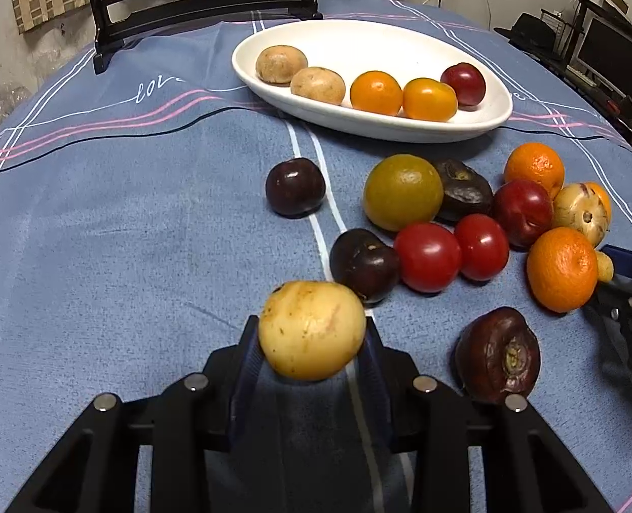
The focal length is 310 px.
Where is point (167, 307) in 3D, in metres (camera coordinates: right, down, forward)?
(-0.067, 0.024, 0.128)

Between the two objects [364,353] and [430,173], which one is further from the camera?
[430,173]

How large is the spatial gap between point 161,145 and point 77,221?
3.20 inches

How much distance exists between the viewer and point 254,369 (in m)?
0.101

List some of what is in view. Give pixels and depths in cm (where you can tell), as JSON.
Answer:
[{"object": "white oval dish", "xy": [360, 41], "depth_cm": 30.0}, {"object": "dark mirror stand", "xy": [203, 0]}, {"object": "pale yellow round fruit", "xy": [309, 319], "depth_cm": 9.7}, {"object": "dark purple fruit", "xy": [497, 355], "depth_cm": 10.3}]

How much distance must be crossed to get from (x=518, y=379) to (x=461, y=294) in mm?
52

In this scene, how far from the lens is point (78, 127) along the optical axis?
20.9cm

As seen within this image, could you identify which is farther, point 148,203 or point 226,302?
point 148,203

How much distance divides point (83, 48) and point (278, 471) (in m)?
0.699

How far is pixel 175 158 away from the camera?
0.185 meters

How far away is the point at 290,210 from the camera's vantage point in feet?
0.515

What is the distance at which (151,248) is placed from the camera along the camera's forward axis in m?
0.146

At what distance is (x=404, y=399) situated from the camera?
0.076 metres

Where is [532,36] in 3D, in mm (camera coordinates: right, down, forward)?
(871, -859, 769)

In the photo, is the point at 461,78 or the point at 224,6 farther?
the point at 224,6

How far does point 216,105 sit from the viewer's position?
201mm

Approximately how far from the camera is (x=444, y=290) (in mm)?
141

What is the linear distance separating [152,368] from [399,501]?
112mm
